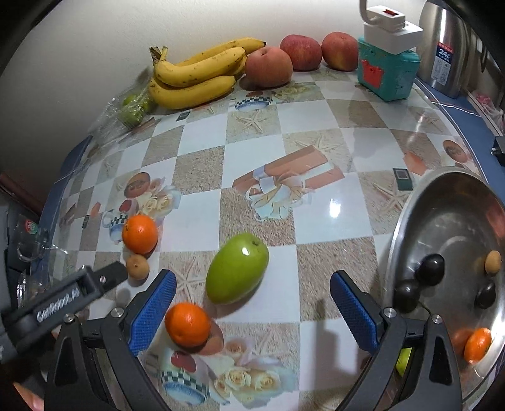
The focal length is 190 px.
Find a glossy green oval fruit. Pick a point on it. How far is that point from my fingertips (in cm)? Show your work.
Where the fingertips would meet: pixel (253, 270), depth ≈ 12.9 cm
Glossy green oval fruit: pixel (237, 267), depth ≈ 12.2 cm
Forward = object depth - fingertip depth = 12.2 - 12.9 = -0.7 cm
Right of the fingertips ≈ -1.0 cm
Down from the fingertips ≈ -0.4 cm
Distance = √(forward² + right² + down²) = √((-0.7)² + (-1.0)² + (-0.4)²) = 1.3 cm
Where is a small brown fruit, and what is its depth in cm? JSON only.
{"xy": [137, 266], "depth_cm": 15.8}
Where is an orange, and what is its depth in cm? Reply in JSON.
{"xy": [186, 323], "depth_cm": 11.7}
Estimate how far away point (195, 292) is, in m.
0.156
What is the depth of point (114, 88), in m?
0.326
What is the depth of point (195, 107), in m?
0.273
